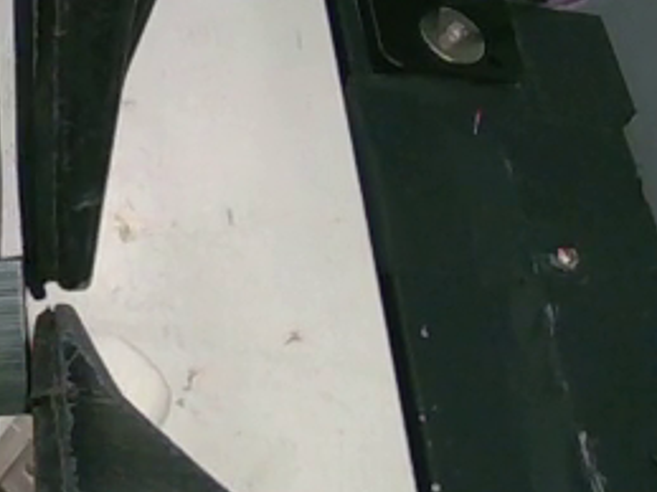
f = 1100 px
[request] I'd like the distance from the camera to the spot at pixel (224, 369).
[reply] 38.0 cm
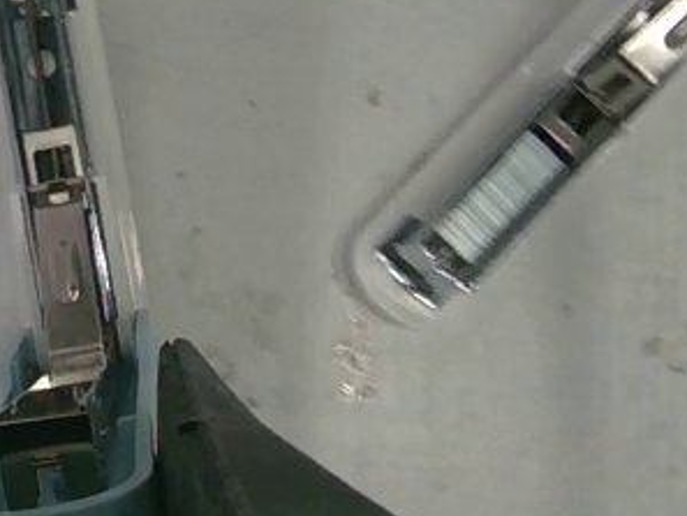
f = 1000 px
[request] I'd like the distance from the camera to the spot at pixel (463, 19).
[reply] 26.4 cm
